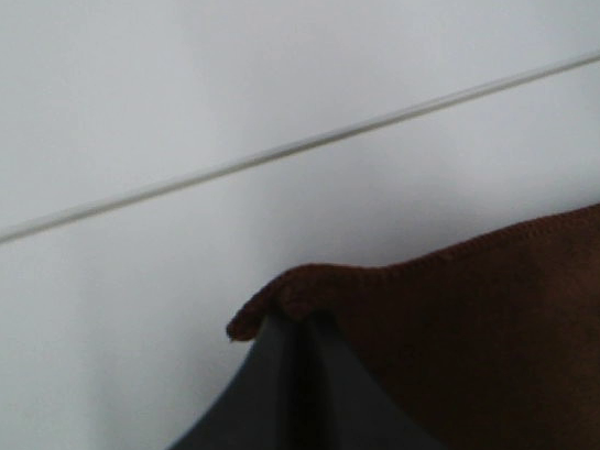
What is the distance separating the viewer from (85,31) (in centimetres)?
24.1

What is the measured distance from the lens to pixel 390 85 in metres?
0.22

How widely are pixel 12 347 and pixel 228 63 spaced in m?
0.14

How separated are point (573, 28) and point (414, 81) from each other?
70 mm

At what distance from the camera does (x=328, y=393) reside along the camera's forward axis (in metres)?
0.09

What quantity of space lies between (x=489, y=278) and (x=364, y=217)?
48mm

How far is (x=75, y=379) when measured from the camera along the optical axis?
189 mm

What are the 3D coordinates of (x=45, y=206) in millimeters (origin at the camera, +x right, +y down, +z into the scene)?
(-100, -7, 213)

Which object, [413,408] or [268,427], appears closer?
[268,427]

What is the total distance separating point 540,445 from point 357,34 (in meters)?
0.17

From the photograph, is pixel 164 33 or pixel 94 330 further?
pixel 164 33

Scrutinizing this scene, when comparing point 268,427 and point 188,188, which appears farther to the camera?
point 188,188

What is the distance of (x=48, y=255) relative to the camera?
20.6cm

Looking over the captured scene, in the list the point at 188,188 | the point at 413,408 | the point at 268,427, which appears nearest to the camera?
the point at 268,427

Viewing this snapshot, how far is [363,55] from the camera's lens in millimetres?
228

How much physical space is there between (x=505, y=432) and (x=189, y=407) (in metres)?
0.10

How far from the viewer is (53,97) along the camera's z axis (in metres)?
0.23

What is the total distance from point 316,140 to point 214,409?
15.0cm

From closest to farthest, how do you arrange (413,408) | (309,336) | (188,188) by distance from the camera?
(309,336) < (413,408) < (188,188)

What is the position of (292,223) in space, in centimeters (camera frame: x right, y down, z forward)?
(-0.3, 0.0, 20.4)

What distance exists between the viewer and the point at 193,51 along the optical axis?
0.768 ft

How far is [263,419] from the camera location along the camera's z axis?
3.06 inches

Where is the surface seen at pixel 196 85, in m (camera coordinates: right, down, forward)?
(-0.044, -0.059, 0.228)
